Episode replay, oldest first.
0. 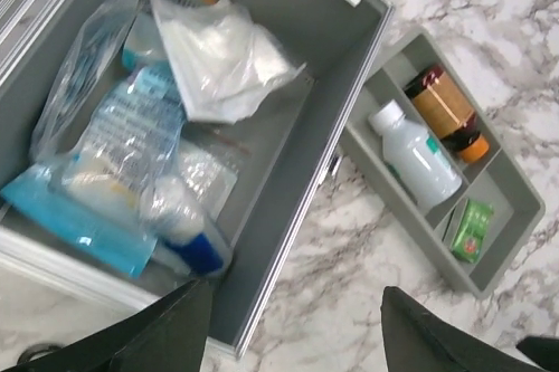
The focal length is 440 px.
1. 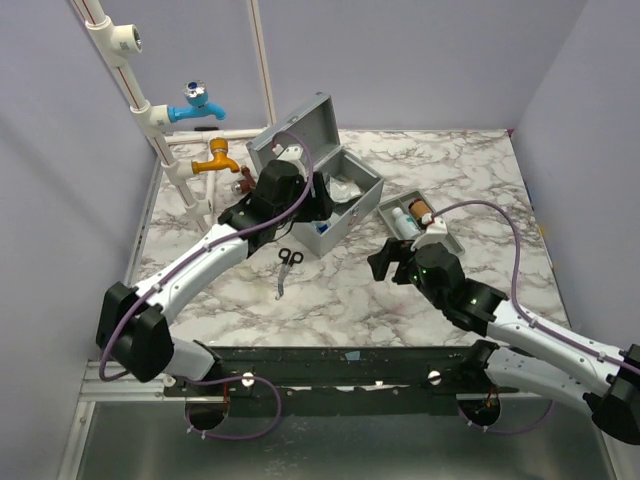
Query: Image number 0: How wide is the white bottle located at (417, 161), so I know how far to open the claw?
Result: About 4.6 cm
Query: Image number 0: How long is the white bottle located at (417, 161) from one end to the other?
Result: About 10.1 cm
